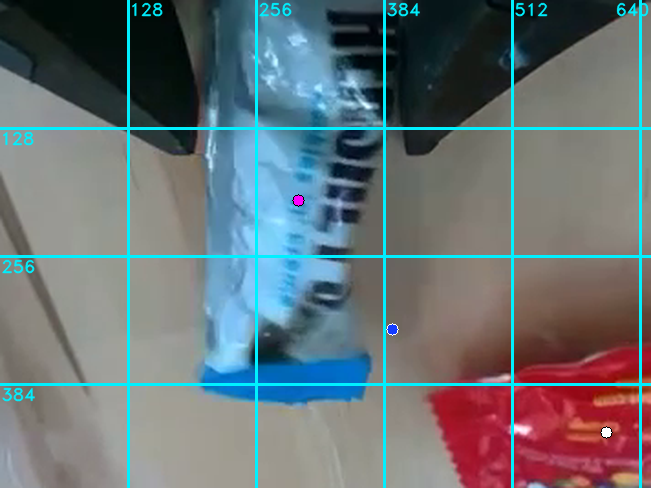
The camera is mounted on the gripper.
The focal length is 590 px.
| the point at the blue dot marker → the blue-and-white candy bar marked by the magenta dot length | 45 mm |
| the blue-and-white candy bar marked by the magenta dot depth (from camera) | 96 mm |
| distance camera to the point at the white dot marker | 116 mm |
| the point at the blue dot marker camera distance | 129 mm |
